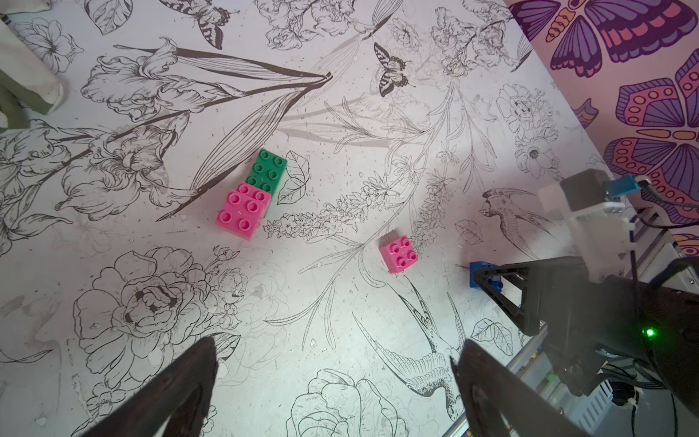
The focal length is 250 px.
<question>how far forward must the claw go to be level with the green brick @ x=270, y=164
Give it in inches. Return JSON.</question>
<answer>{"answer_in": 7.8}</answer>
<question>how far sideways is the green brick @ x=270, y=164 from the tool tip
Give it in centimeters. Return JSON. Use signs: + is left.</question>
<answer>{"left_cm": 7.3}</answer>
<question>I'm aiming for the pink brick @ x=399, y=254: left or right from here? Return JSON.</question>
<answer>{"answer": "right"}</answer>
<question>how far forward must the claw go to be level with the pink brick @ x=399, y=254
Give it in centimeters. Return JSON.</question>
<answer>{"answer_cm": 17.1}</answer>
